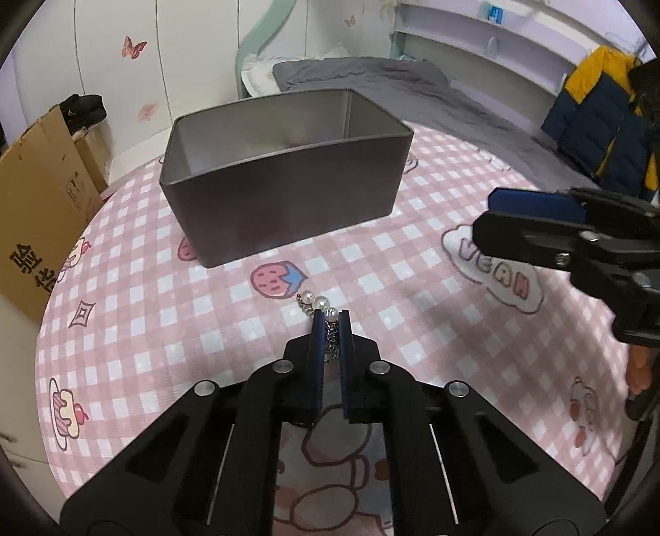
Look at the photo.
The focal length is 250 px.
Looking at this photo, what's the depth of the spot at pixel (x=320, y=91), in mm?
175 mm
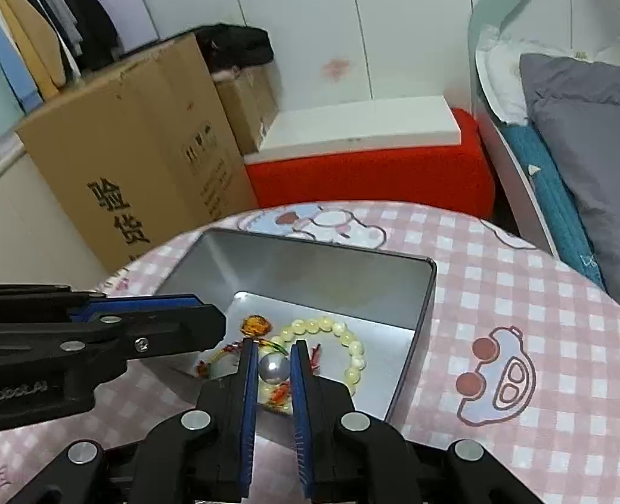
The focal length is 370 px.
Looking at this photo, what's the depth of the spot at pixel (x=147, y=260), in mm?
328 mm
